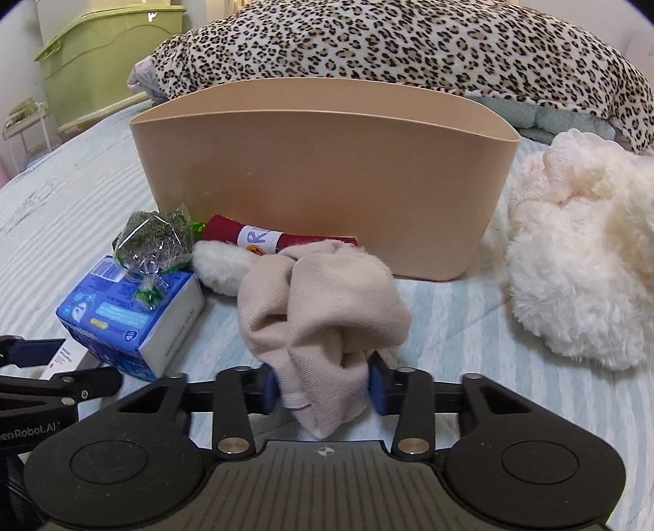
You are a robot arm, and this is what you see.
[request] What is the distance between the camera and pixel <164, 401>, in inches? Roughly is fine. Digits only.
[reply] 3
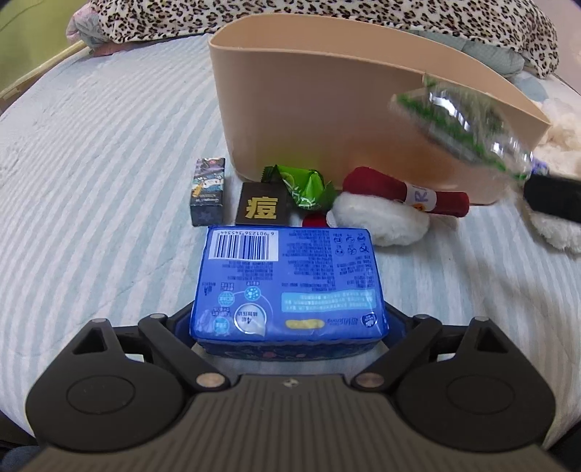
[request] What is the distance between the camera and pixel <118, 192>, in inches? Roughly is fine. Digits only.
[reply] 8
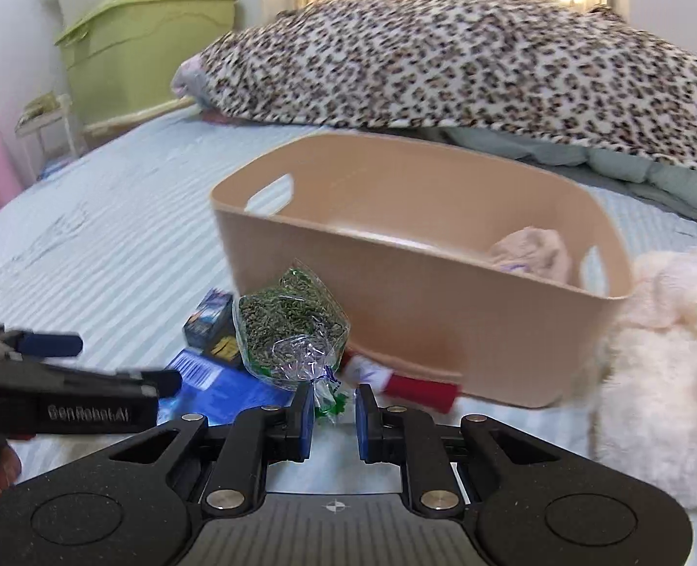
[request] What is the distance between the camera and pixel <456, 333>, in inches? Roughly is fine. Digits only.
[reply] 8
